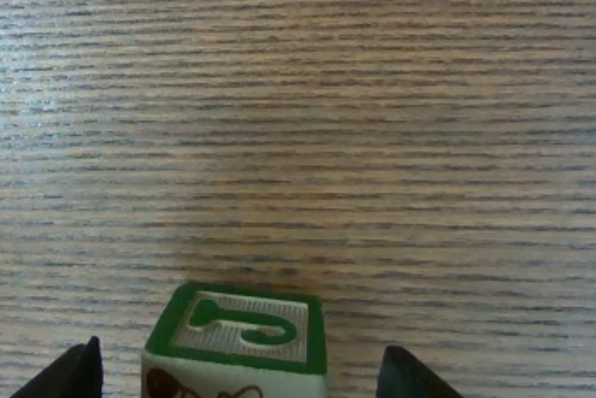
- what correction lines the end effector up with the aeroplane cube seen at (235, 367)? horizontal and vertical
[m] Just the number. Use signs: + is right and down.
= +0.000, -0.007
